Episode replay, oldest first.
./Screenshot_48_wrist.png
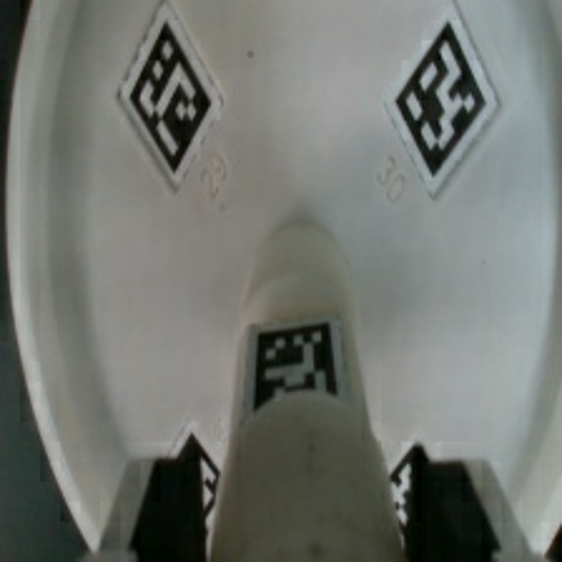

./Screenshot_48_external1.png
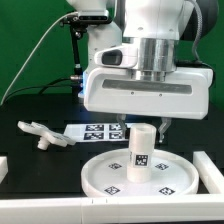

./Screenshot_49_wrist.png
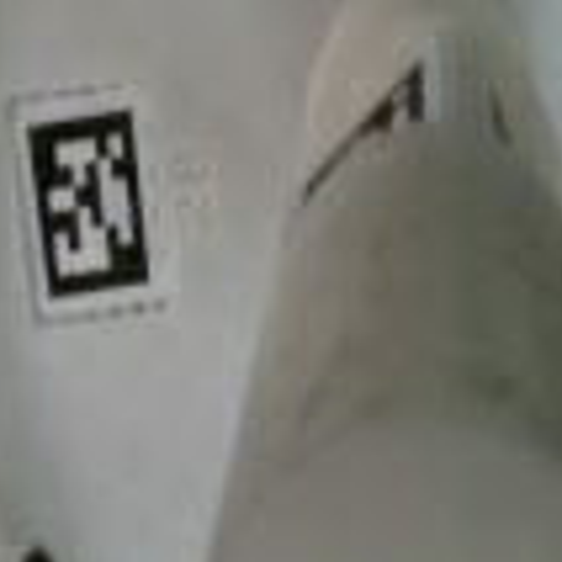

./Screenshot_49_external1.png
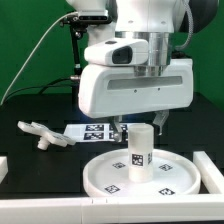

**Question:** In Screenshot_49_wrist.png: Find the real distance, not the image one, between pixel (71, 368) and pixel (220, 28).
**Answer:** 0.05 m

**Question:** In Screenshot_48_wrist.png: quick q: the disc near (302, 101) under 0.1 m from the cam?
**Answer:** no

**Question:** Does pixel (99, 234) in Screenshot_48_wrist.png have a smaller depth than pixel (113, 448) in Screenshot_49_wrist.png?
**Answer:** yes

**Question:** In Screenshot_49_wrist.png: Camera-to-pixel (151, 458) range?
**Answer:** 0.17 m

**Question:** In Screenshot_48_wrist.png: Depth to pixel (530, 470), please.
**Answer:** 0.15 m

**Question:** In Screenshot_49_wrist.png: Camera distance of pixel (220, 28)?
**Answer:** 0.15 m

